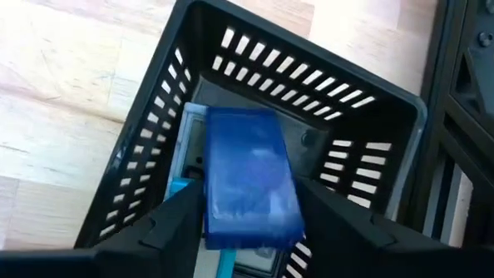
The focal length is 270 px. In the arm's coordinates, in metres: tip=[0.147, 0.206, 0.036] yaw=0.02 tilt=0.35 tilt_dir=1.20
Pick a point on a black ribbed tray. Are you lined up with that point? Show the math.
Black ribbed tray: at (316, 83)
Where the gripper would land: (257, 194)
Offset right in the picture: about 0.032 m
Offset up in the picture: about 0.048 m
Picture right, in the arm's axes = (cos(yaw), sin(yaw)) = (cos(0.02), sin(0.02)) = (1.000, 0.020)
Picture up, in the arm's axes = (-sin(yaw), cos(yaw)) = (-0.020, 1.000)
Move = offset right * picture right + offset up * picture up = 0.032 * (1.000, 0.020) + 0.048 * (-0.020, 1.000) = (0.031, 0.049) m
Target = tip + move = (0.147, 0.206) + (0.031, 0.049) = (0.178, 0.255) m
Length of the move = sqrt(0.031^2 + 0.049^2) = 0.058 m
Lined up (within 0.02 m)? 0.058 >= 0.02, so no
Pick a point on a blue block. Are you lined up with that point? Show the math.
Blue block: at (249, 166)
Where the gripper would land: (257, 194)
Offset right in the picture: about -0.004 m
Offset up in the picture: about 0.012 m
Picture right, in the arm's axes = (cos(yaw), sin(yaw)) = (cos(0.02), sin(0.02)) = (1.000, 0.020)
Picture up, in the arm's axes = (-sin(yaw), cos(yaw)) = (-0.020, 1.000)
Move = offset right * picture right + offset up * picture up = -0.004 * (1.000, 0.020) + 0.012 * (-0.020, 1.000) = (-0.004, 0.012) m
Target = tip + move = (0.147, 0.206) + (-0.004, 0.012) = (0.143, 0.218) m
Length of the move = sqrt((-0.004)^2 + 0.012^2) = 0.013 m
Lined up (within 0.02 m)? 0.013 < 0.02, so yes
